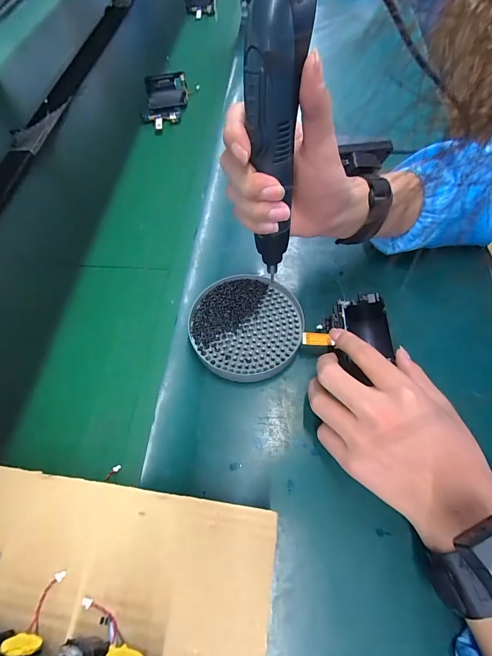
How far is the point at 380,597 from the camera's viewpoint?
0.25 m

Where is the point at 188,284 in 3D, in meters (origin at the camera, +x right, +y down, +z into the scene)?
(-0.065, -0.050, 0.384)

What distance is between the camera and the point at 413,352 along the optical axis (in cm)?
34.9

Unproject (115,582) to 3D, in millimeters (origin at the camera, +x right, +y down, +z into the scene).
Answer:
(-83, 162, 214)

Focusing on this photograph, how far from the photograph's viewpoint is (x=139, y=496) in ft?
0.79

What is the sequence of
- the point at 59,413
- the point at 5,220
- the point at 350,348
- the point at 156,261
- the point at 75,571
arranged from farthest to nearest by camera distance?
the point at 5,220
the point at 156,261
the point at 59,413
the point at 350,348
the point at 75,571

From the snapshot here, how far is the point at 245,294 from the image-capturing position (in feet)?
1.17

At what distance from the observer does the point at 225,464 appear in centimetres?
29.0

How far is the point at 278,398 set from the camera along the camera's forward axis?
318mm

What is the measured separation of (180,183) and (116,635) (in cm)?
48.3

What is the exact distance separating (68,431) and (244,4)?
2.778 feet

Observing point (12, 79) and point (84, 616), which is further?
point (12, 79)

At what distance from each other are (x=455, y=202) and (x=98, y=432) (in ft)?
1.35

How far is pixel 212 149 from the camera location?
0.50m

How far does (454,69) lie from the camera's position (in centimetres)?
65.7

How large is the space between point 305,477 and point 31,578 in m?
0.20

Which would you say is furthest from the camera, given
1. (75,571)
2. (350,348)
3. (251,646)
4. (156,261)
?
(156,261)

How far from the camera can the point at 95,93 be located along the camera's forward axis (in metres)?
0.72

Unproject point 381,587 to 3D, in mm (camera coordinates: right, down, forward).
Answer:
(102, 196, 254)

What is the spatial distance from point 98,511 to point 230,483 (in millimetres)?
101

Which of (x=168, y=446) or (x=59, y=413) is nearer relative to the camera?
(x=168, y=446)

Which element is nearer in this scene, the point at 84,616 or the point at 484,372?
the point at 84,616

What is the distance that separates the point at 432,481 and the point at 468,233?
0.877ft
